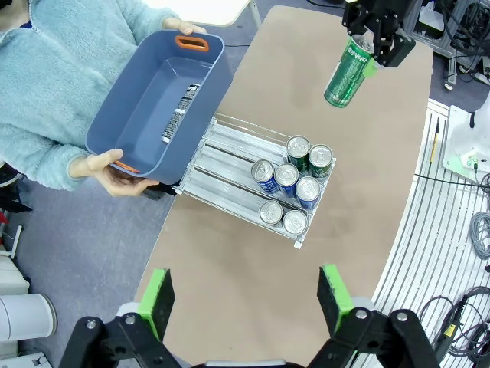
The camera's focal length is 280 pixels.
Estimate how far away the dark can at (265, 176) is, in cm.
58.8
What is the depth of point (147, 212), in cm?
179.9
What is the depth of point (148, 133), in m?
0.596
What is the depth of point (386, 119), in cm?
68.7
